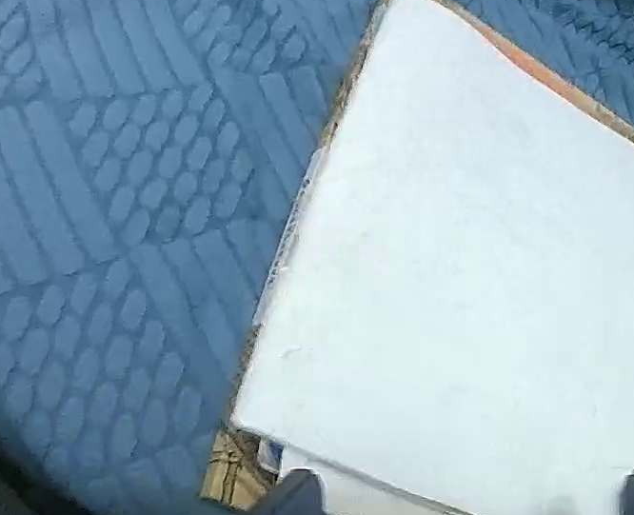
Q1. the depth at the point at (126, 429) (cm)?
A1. ~21.4 cm

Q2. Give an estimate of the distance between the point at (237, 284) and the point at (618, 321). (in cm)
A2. ~14.1 cm

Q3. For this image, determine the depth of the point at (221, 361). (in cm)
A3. ~23.5 cm

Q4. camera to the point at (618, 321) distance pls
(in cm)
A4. ~25.2 cm

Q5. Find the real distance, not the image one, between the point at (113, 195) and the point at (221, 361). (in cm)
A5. ~6.8 cm

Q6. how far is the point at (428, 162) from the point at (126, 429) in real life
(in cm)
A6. ~13.3 cm

